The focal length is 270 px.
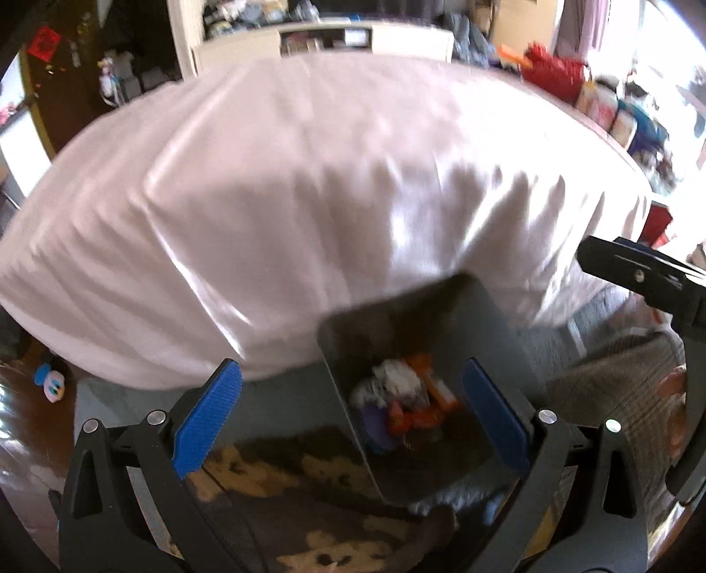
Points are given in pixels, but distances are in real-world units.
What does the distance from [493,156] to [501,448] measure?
0.576 ft

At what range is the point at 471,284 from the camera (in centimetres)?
27.8

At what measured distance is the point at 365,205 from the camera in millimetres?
167

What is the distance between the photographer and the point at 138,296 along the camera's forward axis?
0.583 feet

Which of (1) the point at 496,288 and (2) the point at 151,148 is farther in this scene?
(1) the point at 496,288

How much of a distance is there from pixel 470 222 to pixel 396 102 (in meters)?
0.13

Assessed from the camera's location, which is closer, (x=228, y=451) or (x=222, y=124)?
(x=222, y=124)

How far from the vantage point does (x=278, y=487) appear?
25.7cm

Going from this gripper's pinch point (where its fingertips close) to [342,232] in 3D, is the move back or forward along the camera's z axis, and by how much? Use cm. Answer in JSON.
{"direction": "forward", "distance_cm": 5.3}

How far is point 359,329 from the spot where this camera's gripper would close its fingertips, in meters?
0.12

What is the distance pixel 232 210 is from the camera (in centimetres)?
14.9

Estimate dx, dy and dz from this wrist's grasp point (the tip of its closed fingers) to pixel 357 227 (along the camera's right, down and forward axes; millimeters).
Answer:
(2, -73, 50)

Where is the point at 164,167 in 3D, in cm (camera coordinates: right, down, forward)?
(-13.0, -8.0, 14.0)

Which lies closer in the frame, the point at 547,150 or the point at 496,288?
the point at 547,150

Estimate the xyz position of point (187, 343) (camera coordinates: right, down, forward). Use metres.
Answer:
(-0.172, 0.060, 0.238)

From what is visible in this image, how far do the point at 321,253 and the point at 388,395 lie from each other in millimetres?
280

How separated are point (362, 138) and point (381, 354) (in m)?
0.34

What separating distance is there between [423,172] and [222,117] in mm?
180

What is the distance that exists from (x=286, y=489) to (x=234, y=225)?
0.31 metres

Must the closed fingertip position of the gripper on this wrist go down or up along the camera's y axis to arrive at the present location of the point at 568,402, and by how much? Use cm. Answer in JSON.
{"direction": "down", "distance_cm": 8.7}

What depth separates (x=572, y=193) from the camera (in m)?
0.18

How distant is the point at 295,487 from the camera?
0.878 ft

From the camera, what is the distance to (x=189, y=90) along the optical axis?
0.28m

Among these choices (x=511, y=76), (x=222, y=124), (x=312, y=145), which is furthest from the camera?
(x=511, y=76)

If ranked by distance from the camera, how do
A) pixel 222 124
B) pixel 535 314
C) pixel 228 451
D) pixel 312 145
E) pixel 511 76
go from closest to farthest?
pixel 312 145
pixel 222 124
pixel 228 451
pixel 535 314
pixel 511 76

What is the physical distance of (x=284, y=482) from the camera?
271mm

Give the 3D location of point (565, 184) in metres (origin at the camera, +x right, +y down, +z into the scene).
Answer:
(0.182, -0.086, 0.170)
